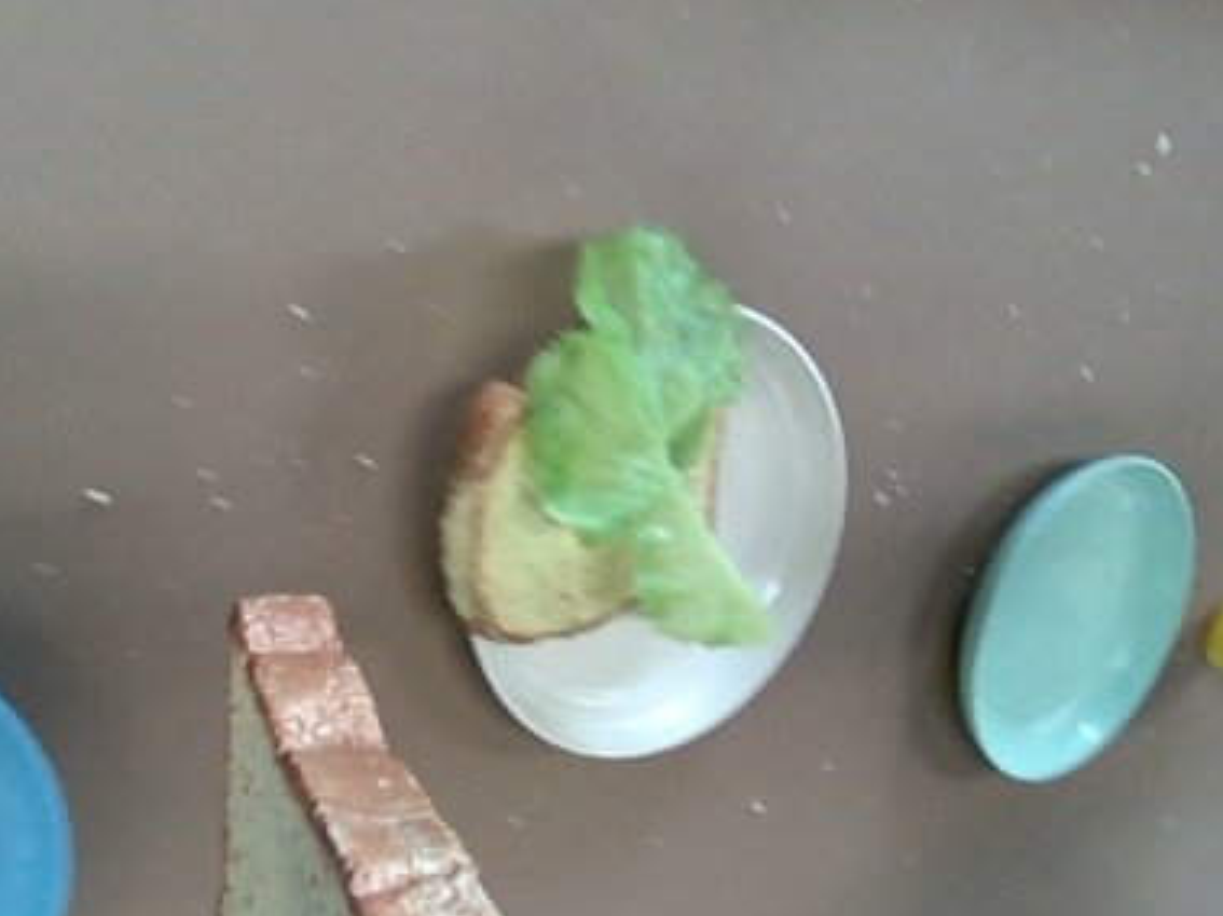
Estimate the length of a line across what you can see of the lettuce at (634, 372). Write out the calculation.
Real size ≈ 15.2 cm
Endpoints: (621, 235), (659, 625)
Size in the image = √((659 - 621)² + (625 - 235)²) = 392 px
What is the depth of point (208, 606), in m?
0.447
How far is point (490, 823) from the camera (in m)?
0.555
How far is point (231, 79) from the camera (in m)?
0.390
